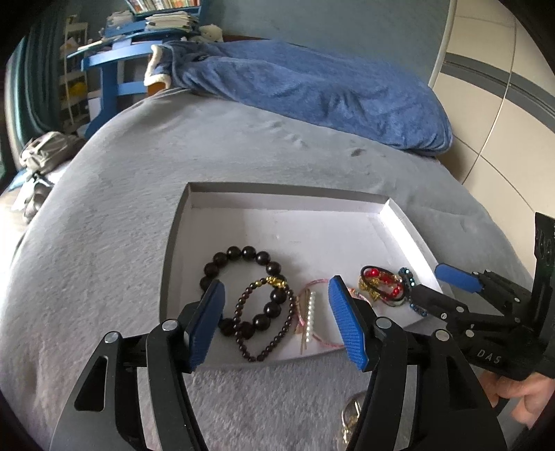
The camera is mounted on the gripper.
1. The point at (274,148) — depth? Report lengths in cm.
41 cm
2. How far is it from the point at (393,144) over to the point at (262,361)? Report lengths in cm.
90 cm
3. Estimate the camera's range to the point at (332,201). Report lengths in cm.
28 cm
